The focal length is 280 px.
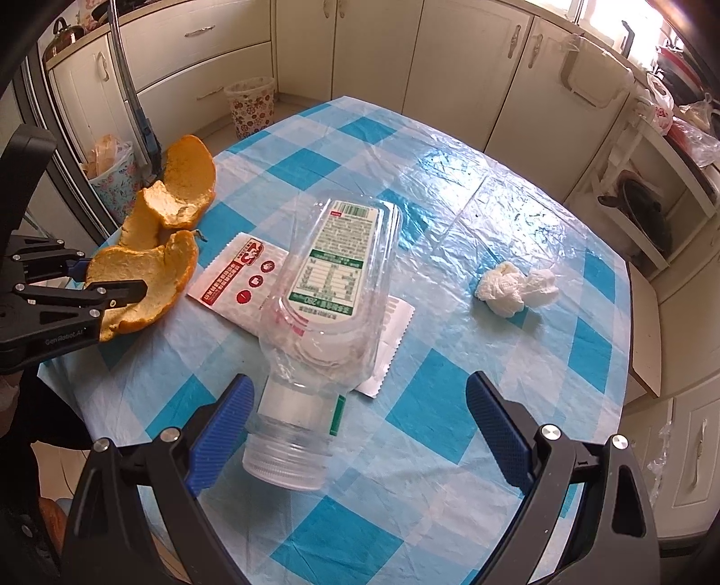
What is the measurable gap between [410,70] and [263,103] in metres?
0.589

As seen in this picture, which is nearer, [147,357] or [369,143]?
[147,357]

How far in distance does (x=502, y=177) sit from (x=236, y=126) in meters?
1.128

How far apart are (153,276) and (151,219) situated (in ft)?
0.188

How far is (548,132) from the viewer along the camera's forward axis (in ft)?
2.086

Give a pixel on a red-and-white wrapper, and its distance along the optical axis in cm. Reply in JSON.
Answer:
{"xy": [239, 279], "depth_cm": 18.5}

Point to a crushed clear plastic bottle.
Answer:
[333, 288]

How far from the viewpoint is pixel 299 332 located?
0.116 m

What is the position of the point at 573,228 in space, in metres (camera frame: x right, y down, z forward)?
(0.258, -0.088, 0.254)

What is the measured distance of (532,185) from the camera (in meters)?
0.282

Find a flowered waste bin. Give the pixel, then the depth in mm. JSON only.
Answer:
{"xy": [252, 108], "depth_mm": 846}

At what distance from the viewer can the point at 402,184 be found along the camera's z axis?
25.0 centimetres

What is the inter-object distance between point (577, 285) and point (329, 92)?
129.5 cm

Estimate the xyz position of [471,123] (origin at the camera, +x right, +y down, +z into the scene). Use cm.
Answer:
(40.7, -65.3, 80.3)

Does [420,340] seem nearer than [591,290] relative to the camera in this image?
Yes

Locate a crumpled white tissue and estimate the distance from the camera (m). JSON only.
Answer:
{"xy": [513, 285], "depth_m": 0.181}

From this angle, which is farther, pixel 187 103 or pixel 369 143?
pixel 187 103

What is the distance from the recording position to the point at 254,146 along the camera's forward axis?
0.872 feet

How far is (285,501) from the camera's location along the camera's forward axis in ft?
0.395

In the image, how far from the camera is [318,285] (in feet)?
0.405

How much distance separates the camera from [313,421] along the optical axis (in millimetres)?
112
